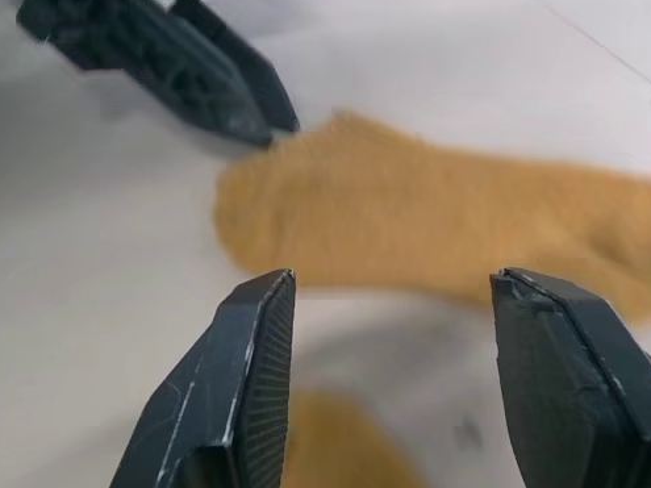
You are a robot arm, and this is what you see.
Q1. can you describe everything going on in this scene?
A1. a pair of dark gripper jaws is open at the bottom of the frame, over a pale surface with soft, mustard-coloured fabric on it. another dark gripper reaches in from the top left and touches or nearly touches the end of the longer fabric piece. the picture is fairly blurry, especially away from the nearest jaws.

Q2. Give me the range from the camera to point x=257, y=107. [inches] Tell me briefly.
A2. Looking through the camera, point x=257, y=107 is about 8.2 inches away.

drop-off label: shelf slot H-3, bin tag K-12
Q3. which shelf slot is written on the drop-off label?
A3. the shelf slot on the label is H-3.

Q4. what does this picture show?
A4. it's a blurry close-up of dark robot grippers around soft fabric that looks like socks, on a pale surface.

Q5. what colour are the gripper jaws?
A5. black or very dark grey

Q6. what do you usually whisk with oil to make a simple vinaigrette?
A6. vinegar

